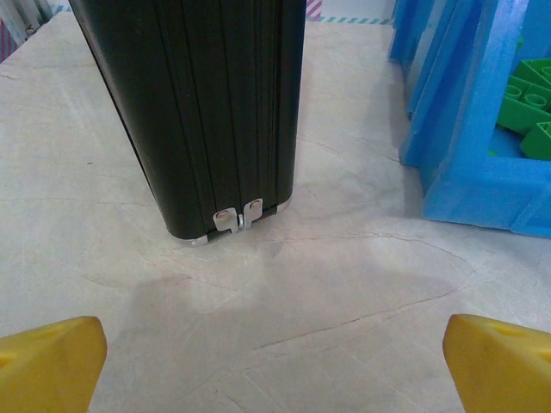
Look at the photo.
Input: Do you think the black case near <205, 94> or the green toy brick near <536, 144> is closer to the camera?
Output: the black case
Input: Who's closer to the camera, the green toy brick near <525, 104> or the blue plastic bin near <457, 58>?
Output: the blue plastic bin
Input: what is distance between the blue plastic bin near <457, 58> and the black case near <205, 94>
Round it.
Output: 13 centimetres
